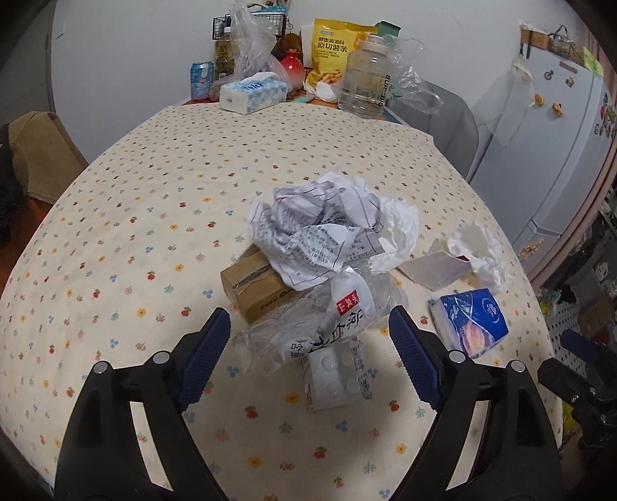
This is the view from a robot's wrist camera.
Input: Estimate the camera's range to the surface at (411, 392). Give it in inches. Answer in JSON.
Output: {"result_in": 5.0}
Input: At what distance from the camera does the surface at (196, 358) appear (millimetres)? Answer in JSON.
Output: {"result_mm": 70}
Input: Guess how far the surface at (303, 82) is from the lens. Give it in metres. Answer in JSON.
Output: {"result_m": 0.613}
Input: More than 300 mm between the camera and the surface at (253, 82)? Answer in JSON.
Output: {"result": true}
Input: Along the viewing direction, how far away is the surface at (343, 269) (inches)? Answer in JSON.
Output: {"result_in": 4.6}
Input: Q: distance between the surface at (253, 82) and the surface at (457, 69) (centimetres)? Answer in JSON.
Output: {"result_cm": 99.7}
